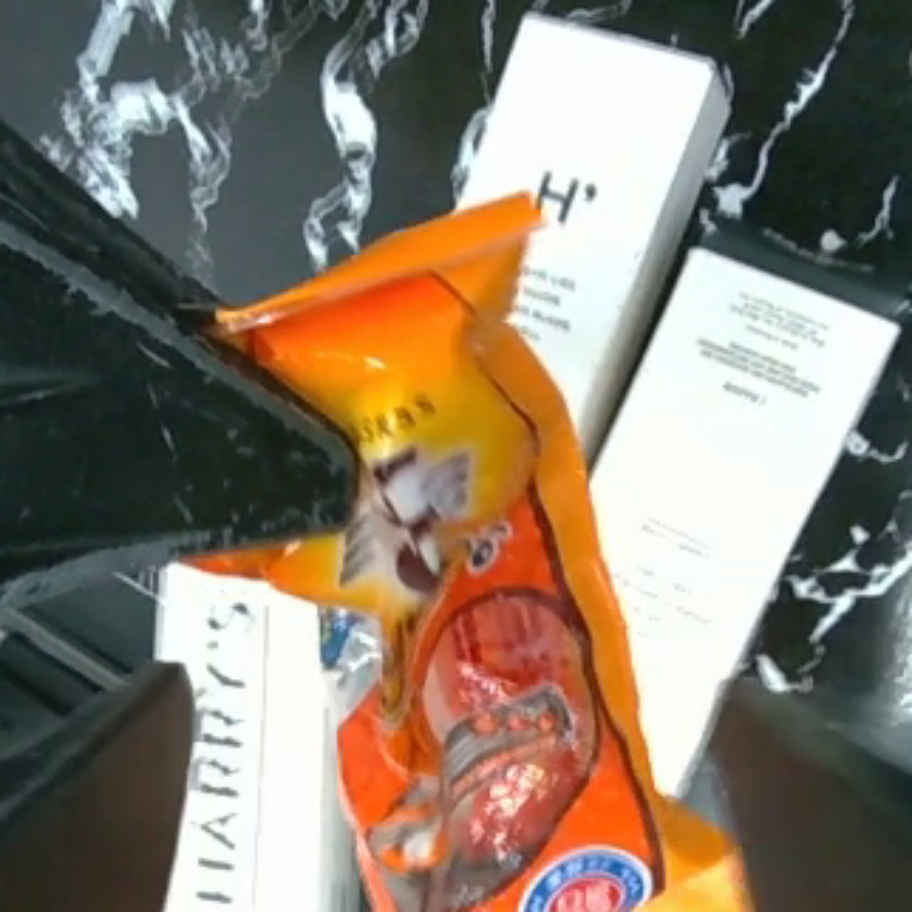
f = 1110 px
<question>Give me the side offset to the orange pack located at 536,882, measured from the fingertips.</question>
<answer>Right 1.5 centimetres.</answer>
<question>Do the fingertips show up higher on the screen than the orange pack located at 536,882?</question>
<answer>Yes.</answer>
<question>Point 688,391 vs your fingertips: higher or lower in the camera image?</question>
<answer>Higher.</answer>
